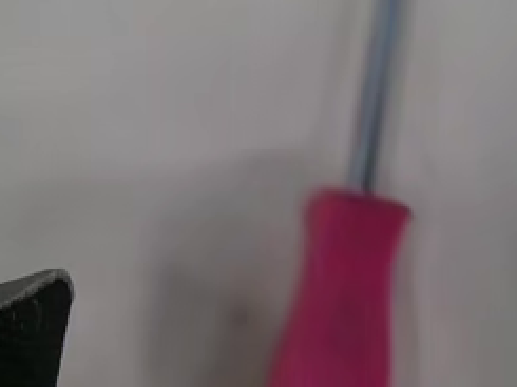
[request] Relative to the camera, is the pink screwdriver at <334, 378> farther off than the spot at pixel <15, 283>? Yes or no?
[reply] Yes.
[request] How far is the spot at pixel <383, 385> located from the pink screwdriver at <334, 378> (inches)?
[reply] 0.4
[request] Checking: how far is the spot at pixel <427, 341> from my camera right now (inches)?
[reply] 5.1
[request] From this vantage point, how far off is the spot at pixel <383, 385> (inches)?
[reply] 4.8
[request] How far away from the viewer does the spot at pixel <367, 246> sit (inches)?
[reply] 5.0
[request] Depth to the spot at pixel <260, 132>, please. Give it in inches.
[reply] 5.5
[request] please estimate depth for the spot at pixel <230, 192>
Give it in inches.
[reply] 5.3
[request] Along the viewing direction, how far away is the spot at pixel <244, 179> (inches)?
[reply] 5.4
